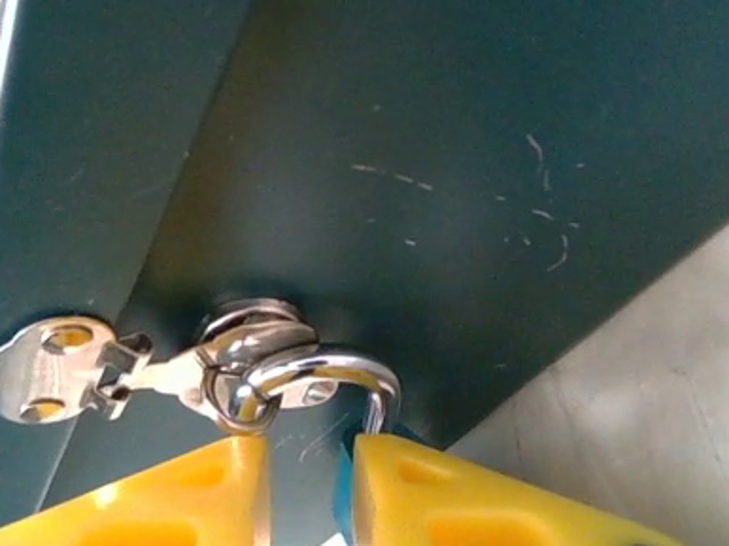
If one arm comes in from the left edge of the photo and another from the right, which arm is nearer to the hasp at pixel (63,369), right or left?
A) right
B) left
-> B) left
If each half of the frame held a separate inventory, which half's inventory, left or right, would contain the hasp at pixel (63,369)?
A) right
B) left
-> B) left
